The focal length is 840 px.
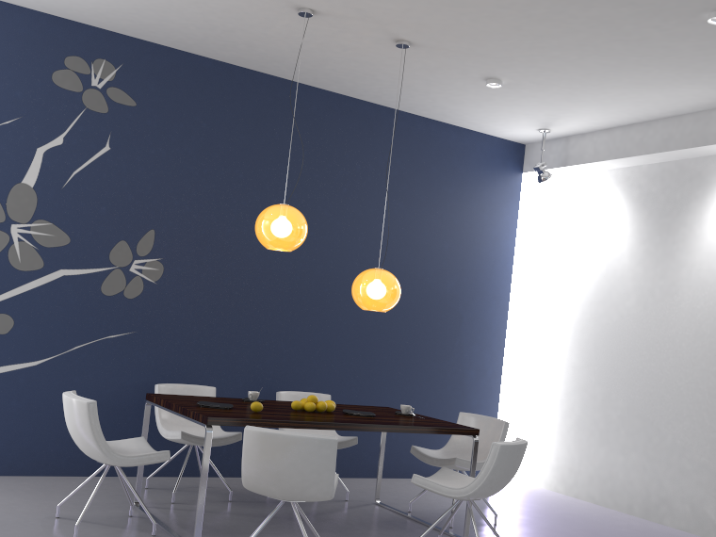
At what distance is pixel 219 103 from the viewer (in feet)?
23.1

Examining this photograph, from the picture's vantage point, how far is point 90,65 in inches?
255

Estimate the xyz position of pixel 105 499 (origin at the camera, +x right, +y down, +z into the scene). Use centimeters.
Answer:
(-177, 162, 573)

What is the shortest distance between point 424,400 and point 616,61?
3.64 meters

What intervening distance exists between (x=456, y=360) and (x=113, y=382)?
11.4 ft

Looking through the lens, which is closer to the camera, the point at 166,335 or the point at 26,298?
the point at 26,298

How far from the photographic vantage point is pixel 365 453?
25.6ft

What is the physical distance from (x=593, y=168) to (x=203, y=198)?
385 centimetres

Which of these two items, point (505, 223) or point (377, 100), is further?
point (505, 223)

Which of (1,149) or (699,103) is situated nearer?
(1,149)

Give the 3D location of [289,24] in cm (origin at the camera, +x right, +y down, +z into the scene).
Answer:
(-49, -175, 603)

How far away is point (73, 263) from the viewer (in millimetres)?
6381

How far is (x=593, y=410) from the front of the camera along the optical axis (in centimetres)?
804

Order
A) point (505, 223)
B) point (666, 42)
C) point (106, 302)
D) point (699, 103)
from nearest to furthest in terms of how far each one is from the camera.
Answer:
1. point (666, 42)
2. point (106, 302)
3. point (699, 103)
4. point (505, 223)

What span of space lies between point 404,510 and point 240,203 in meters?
2.88

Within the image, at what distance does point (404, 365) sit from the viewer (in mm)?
8051

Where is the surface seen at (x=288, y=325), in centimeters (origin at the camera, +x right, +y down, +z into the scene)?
(-62, 51, 738)

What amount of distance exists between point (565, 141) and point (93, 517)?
5.68 meters

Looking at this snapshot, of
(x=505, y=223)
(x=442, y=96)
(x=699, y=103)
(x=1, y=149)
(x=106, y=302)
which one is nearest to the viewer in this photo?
(x=1, y=149)

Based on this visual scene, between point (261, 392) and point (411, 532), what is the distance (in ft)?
6.58

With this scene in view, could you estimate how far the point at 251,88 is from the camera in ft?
23.6

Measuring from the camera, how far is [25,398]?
243 inches

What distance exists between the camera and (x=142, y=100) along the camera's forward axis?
668 centimetres
